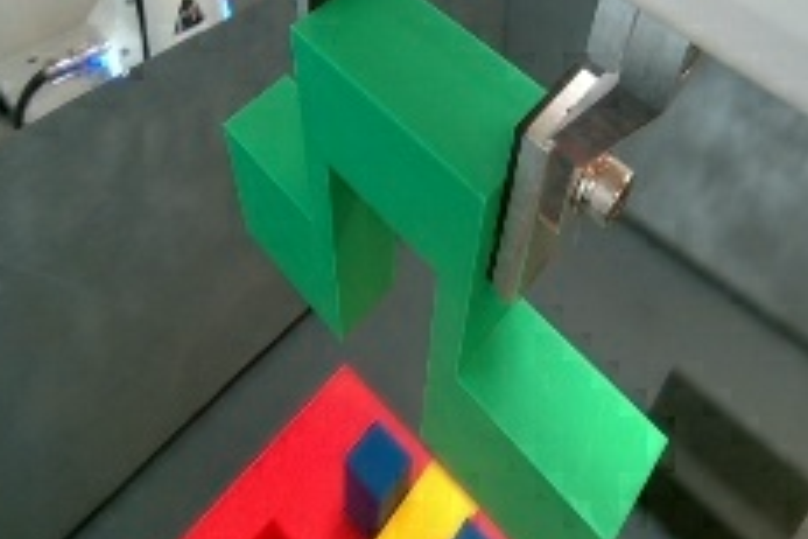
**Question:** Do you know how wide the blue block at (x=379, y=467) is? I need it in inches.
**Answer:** About 1.4 in, judging by the image.

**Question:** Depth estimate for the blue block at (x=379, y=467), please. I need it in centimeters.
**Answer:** 32.0 cm, roughly.

